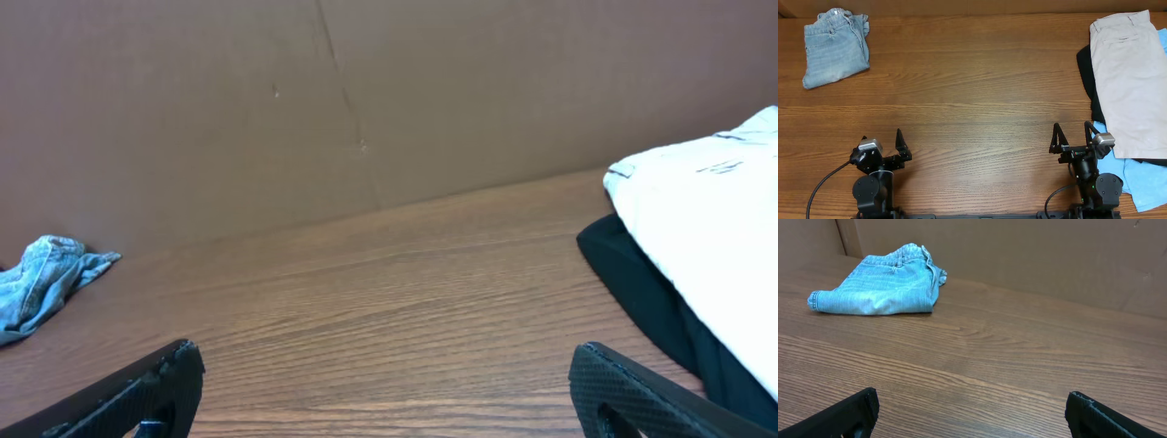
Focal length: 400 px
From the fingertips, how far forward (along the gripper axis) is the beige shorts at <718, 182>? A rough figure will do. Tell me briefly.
About 298 mm along the axis.

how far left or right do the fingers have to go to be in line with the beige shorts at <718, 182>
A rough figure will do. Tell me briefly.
328 mm right to line up with the beige shorts at <718, 182>.

